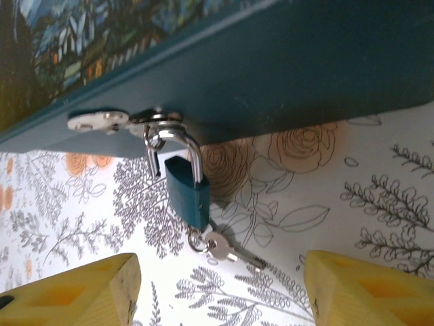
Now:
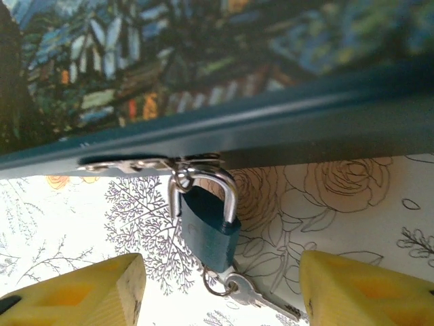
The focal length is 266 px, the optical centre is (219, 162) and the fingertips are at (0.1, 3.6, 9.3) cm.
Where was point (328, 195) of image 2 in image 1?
[287, 159]
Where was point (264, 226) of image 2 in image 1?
[237, 191]
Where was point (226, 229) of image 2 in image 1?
[196, 186]
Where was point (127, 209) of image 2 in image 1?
[131, 186]
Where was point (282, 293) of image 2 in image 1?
[251, 247]
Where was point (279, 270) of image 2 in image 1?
[249, 228]
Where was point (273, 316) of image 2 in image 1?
[244, 268]
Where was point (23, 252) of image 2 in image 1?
[50, 231]
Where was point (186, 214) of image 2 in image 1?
[168, 178]
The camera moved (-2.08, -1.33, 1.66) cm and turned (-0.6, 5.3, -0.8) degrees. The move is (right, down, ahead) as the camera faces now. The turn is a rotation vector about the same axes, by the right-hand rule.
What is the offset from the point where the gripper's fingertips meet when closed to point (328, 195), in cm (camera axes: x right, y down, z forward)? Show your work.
In image 1: (287, 159)
Lens distortion: small
Without the rotation = (287, 159) rotated by (0.6, -5.3, 0.8) degrees = (261, 157)
Shift in x = 261 - 328 = -67 px
Pixels from centre = 261 - 219 = 42 px
Depth = (focal length · move right - pixels from centre · move ahead) / shift = (266 · (-2.08) - 42 · 1.66) / (-67) = (-553.28 - 69.72) / (-67) = -623 / (-67) = 9.3 cm
Right of the camera = (x - centre x) · depth / focal length = (328 - 219) · 9.3 / 266 = 3.8 cm
Down from the camera = (y - centre y) · depth / focal length = (195 - 162) · 9.3 / 266 = 1.2 cm
From the fingertips = (right, down, depth) - fingertips = (3.8, 1.2, 9.3) - (0.1, 3.6, 9.3) = (3.7, -2.4, 0.0) cm
Between the fingers? no
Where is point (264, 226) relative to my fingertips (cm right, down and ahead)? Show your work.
In image 1: (237, 191)
Lens distortion: small
Without the rotation = (237, 191) rotated by (0.6, -5.3, 0.8) degrees = (212, 188)
Shift in x = 212 - 264 = -52 px
Pixels from centre = 212 - 219 = -7 px
Depth = (focal length · move right - pixels from centre · move ahead) / shift = (266 · (-2.08) - (-7) · 1.66) / (-52) = (-553.28 - (-11.62)) / (-52) = -541.66 / (-52) = 10.4 cm
Right of the camera = (x - centre x) · depth / focal length = (264 - 219) · 10.4 / 266 = 1.8 cm
Down from the camera = (y - centre y) · depth / focal length = (226 - 162) · 10.4 / 266 = 2.5 cm
From the fingertips = (right, down, depth) - fingertips = (1.8, 2.5, 10.4) - (0.1, 3.6, 9.3) = (1.7, -1.1, 1.1) cm
Between the fingers? maybe
